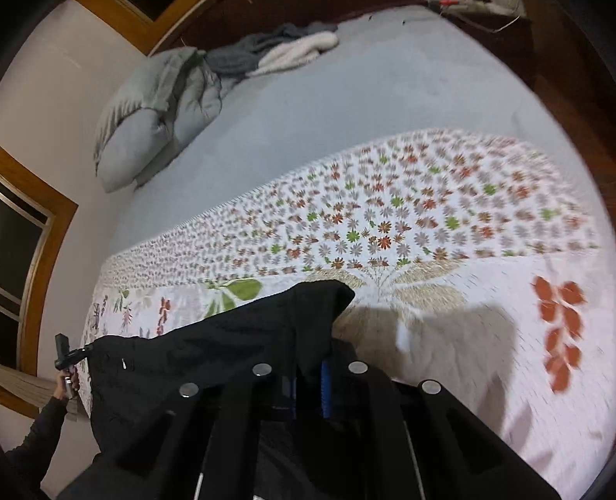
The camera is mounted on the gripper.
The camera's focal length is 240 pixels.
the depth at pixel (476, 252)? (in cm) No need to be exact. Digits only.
16
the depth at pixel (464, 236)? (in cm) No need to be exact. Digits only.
17
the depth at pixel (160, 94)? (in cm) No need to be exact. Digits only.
63
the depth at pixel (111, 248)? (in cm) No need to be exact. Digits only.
93
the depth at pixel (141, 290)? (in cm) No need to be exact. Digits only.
53
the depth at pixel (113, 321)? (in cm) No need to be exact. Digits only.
58
